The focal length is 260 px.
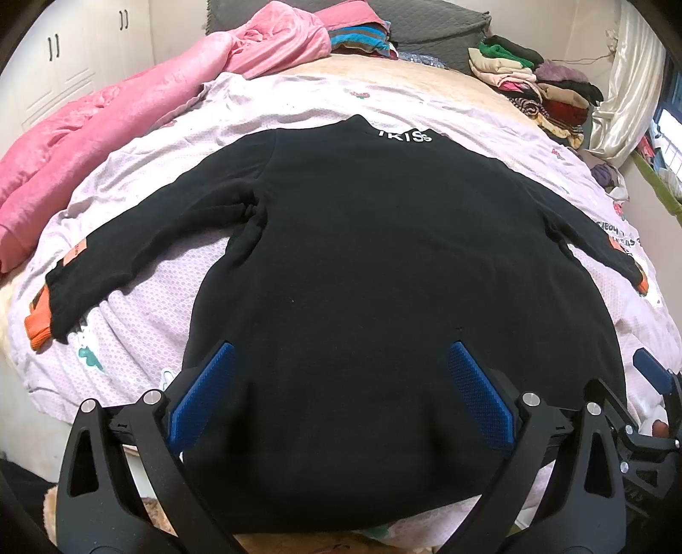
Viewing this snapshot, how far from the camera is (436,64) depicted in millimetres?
1285

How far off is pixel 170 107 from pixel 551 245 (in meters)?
0.749

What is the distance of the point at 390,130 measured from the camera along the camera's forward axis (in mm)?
390

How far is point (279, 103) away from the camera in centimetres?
40.4

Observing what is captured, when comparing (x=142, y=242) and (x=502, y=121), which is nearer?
(x=142, y=242)

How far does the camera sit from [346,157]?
0.294m

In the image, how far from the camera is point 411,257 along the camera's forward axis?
215 mm

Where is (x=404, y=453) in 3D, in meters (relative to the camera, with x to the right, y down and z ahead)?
(0.038, 0.109, 0.126)

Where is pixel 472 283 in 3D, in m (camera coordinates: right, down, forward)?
(0.113, 0.010, 0.203)

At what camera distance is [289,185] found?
25.5cm

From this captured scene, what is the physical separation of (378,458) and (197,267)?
0.622 ft

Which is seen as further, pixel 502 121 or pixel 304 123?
pixel 502 121

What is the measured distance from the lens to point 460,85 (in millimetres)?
943

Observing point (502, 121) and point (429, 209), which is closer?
point (429, 209)

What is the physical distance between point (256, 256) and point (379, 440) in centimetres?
15.3

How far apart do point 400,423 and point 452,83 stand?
134.8 cm

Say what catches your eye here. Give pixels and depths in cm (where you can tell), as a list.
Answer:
- pink blanket [107, 141]
- black long-sleeved sweater [362, 264]: 20.4 cm

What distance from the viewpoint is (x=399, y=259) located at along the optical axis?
21.2cm
